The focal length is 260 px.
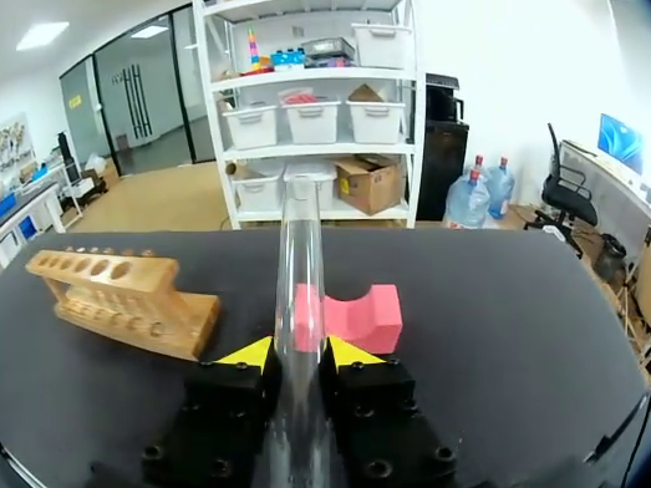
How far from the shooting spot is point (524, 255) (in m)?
0.28

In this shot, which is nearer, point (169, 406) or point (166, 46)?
point (169, 406)

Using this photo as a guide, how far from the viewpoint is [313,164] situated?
1562 millimetres

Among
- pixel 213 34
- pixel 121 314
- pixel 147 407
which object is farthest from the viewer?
pixel 213 34

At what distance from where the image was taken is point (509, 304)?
0.22 meters

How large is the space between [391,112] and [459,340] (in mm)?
1239

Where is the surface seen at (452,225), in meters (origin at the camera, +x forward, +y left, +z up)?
(1.437, -0.755, 0.106)

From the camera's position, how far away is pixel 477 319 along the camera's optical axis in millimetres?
214

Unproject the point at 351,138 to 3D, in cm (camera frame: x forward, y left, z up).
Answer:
(136.4, -14.8, 57.7)

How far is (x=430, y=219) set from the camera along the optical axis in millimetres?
1682

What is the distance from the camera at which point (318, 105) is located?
1154mm

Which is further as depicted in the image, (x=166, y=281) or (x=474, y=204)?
(x=474, y=204)

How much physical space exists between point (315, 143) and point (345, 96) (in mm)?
546

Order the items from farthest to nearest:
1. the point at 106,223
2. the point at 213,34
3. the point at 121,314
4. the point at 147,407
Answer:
the point at 106,223, the point at 213,34, the point at 121,314, the point at 147,407

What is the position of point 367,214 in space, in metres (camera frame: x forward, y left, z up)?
(1.520, -0.247, 0.170)

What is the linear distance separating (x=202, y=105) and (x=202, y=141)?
0.48 m

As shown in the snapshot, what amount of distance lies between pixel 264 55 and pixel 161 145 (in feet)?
7.70

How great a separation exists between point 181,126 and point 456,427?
365.8 centimetres

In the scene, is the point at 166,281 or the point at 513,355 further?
the point at 513,355

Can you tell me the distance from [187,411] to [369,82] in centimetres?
183.8

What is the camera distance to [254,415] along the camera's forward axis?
0.06 meters

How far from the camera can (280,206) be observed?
159.6cm

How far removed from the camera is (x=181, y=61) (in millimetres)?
2233
